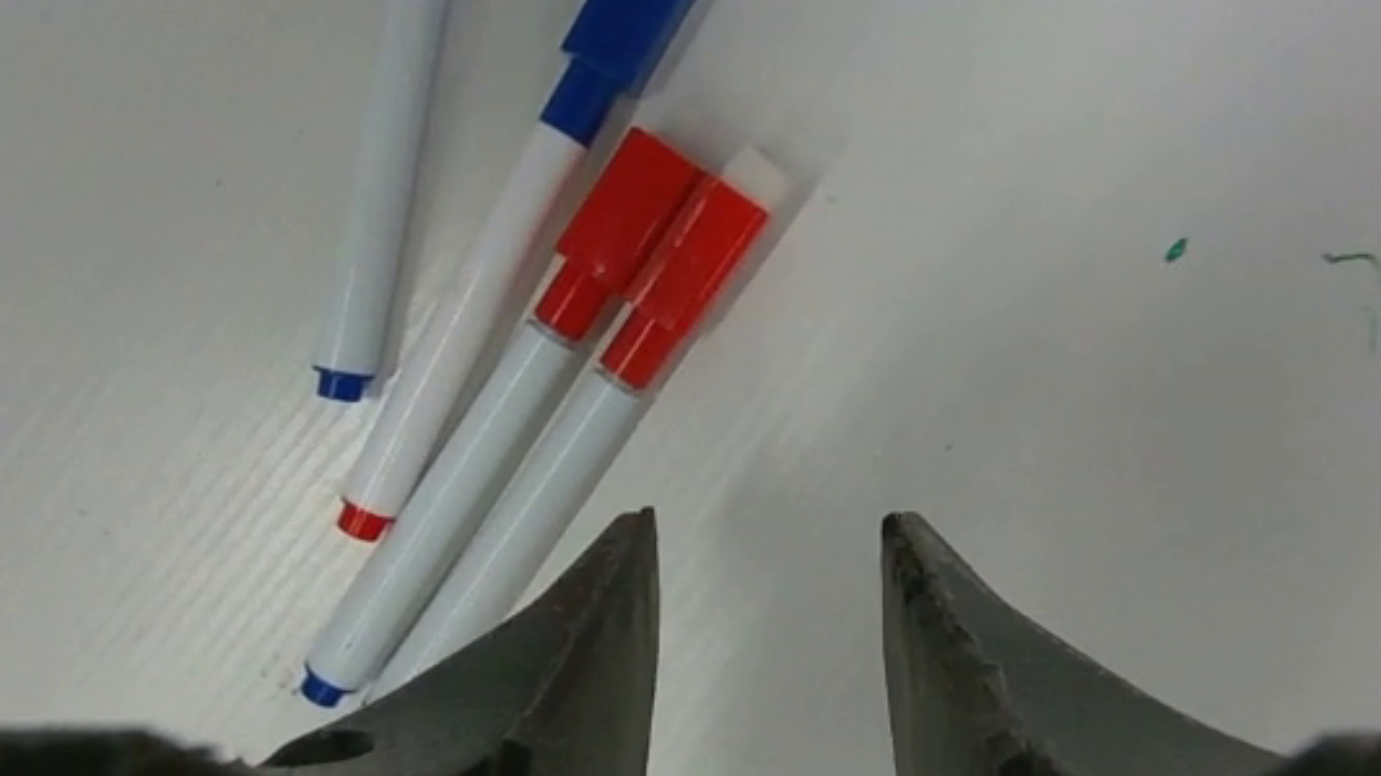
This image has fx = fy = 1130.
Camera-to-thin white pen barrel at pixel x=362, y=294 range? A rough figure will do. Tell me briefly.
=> It's about 18 cm away.
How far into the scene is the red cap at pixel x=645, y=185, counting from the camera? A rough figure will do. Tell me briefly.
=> Its depth is about 17 cm.
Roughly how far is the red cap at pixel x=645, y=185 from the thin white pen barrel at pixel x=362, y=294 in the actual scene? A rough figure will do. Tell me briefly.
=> It's about 5 cm.
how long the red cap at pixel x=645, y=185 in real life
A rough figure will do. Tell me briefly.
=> I'd put the red cap at pixel x=645, y=185 at 3 cm.
